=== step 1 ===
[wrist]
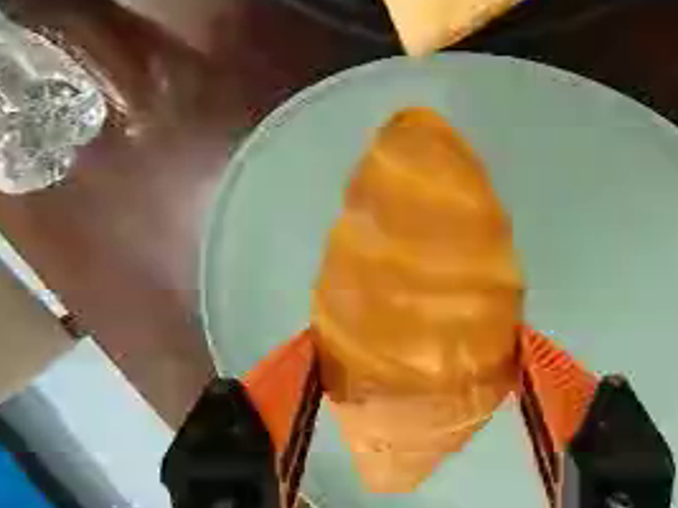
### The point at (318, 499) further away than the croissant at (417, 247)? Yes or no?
yes

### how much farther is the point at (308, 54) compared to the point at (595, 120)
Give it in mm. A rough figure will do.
Just about 62 millimetres.

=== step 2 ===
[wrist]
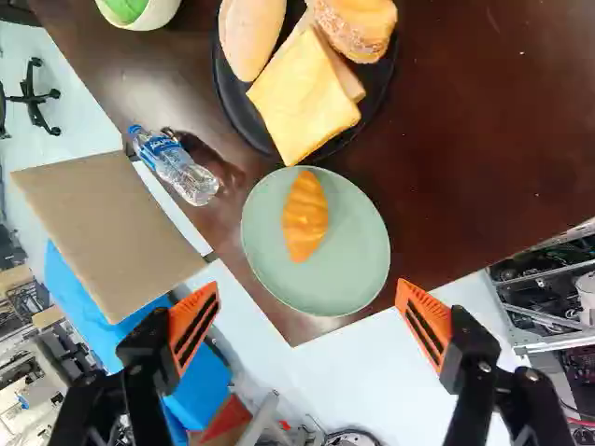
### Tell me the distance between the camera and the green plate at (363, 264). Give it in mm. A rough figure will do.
Around 333 millimetres.

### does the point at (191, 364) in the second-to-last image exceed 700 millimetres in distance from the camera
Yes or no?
no

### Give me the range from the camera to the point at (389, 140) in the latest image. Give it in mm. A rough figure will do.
Maybe 279 millimetres.

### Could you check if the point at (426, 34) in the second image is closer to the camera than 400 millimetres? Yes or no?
yes

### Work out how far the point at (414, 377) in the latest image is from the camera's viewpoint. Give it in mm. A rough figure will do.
It's roughly 1225 millimetres from the lens.

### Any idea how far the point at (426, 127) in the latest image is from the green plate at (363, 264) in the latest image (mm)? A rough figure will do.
About 197 millimetres.

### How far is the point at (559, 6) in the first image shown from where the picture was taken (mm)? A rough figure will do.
That's 179 millimetres.

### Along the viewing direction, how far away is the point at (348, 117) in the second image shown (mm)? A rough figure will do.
Looks like 257 millimetres.

